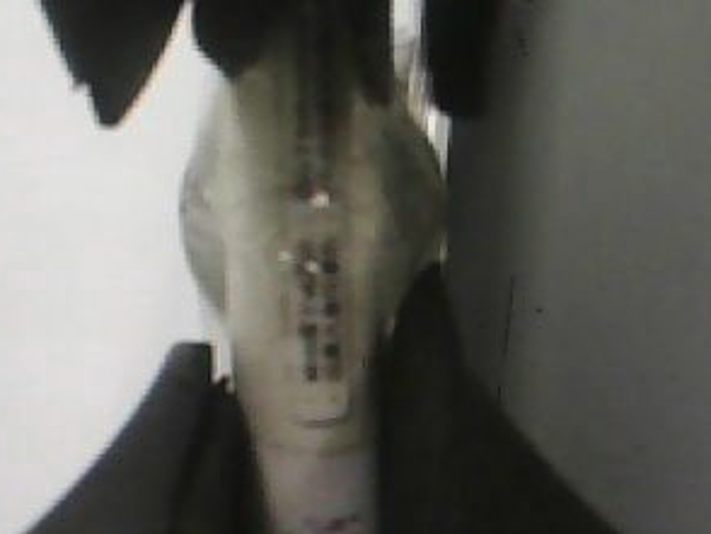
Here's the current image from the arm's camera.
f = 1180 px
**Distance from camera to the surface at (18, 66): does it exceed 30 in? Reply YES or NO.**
NO

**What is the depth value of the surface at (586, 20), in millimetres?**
1195 mm

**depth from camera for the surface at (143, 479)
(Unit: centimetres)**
9.4 cm

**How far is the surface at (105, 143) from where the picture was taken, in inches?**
14.1 in

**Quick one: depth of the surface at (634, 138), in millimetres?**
1138 mm

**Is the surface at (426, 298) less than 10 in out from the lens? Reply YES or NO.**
YES

